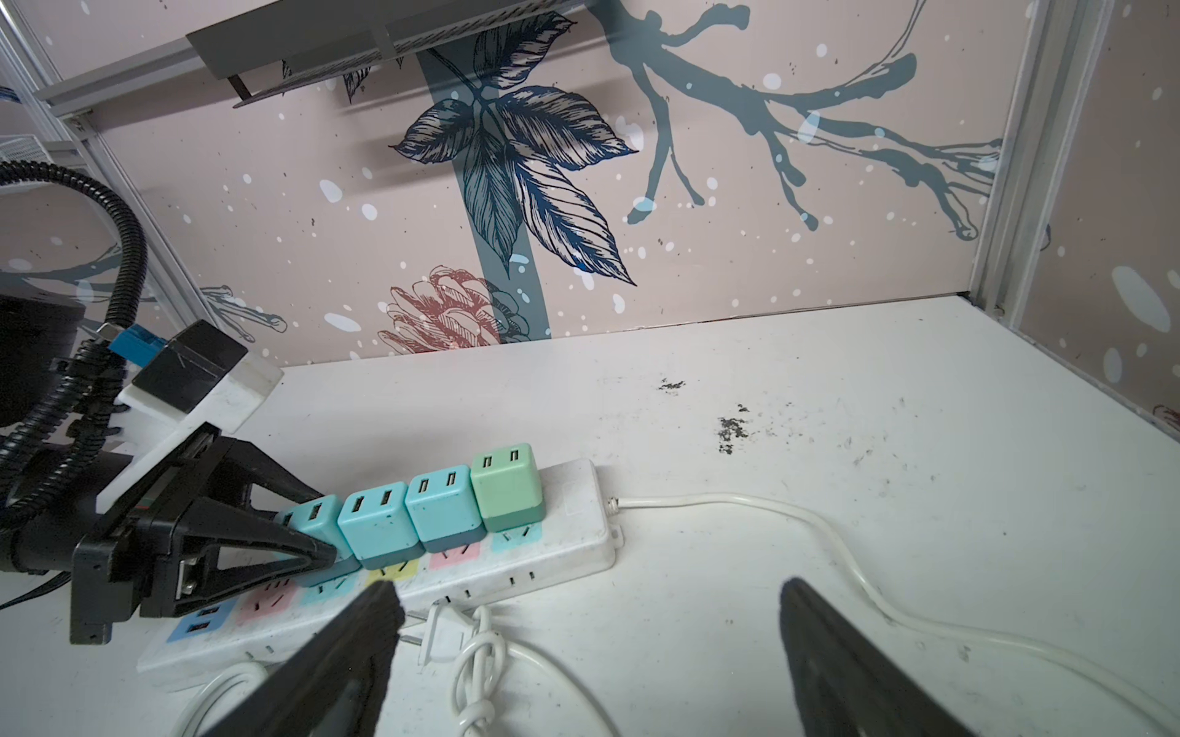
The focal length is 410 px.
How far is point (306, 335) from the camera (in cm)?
73.5
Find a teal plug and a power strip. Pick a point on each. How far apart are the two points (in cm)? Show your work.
Teal plug: at (378, 530), depth: about 25.6 cm
Power strip: at (260, 625), depth: about 25.9 cm
Gap in the image plane: about 9.5 cm
Depth gap = 25.9 - 25.6 = 0.3 cm
Distance = sqrt(gap in the image plane^2 + depth gap^2) = sqrt(9.5^2 + 0.3^2) = 9.5 cm
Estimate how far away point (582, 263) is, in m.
0.598
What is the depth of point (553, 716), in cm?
21.4
